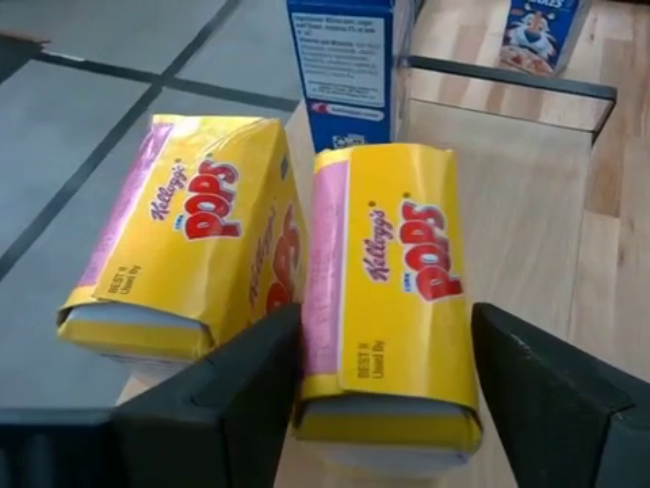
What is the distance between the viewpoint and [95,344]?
105mm

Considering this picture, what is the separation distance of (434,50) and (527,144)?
1.163 ft

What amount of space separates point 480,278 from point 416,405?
15.8 centimetres

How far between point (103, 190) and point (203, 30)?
106.6 cm

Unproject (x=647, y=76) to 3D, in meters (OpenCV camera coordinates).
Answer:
(0.385, -0.200, 0.497)

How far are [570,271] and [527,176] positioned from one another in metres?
0.067

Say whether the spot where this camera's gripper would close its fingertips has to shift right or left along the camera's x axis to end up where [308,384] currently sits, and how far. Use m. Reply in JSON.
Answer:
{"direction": "left", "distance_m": 0.020}

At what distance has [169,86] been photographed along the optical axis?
2.060 m

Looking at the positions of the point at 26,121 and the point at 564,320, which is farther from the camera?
the point at 26,121

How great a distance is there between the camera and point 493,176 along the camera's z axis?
0.263 m

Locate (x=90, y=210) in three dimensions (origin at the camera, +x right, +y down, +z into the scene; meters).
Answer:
(-0.870, -0.123, 1.680)

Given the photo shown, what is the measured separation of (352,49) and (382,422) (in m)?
0.150

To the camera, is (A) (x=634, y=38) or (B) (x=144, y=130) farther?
(B) (x=144, y=130)

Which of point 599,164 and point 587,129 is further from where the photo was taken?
point 599,164

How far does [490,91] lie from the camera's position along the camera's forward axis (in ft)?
1.690

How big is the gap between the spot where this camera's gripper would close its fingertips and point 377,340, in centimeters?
2.4

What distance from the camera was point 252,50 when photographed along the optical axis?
2.128m

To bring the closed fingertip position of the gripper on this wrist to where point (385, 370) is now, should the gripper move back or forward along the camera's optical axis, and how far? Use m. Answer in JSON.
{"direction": "back", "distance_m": 0.026}

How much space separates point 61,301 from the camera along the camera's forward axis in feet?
4.836

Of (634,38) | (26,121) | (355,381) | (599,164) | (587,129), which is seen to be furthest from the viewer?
(26,121)

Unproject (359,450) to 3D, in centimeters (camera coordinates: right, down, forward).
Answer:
(0.7, 4.4, 9.1)

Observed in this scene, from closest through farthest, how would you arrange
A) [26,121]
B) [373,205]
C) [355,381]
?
[355,381], [373,205], [26,121]

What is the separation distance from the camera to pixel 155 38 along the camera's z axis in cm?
229.2

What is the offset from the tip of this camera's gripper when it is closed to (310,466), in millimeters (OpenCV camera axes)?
(-23, 77, 81)

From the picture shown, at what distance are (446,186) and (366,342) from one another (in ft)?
0.151

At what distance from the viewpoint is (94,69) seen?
2.206 m

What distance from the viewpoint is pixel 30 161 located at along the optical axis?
1882mm
